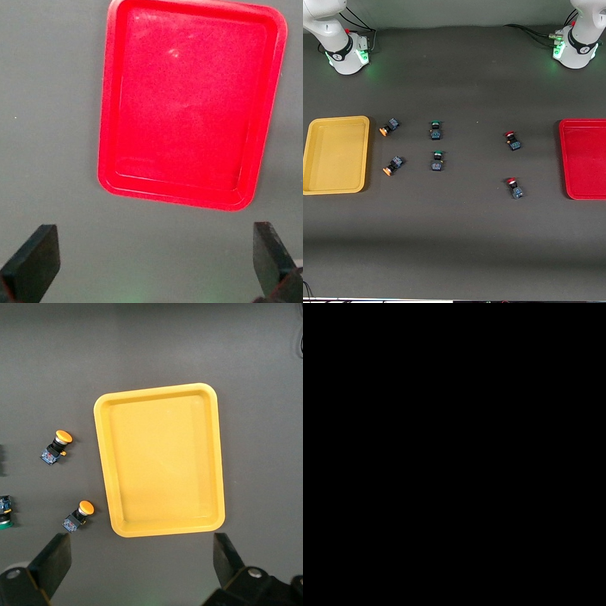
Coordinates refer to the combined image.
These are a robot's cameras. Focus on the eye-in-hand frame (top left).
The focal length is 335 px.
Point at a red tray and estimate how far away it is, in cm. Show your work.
Location: (193, 99)
Endpoints: (102, 89), (272, 112)
Apparent size = √((272 − 102)² + (112 − 89)²) = 172 px
True size ≈ 26.7 cm
Depth = focal length × true size / apparent size = 335 × 26.7 / 172 = 52.0 cm
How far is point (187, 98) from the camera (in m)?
0.546
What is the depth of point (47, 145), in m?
0.583
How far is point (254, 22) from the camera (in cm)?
50.6
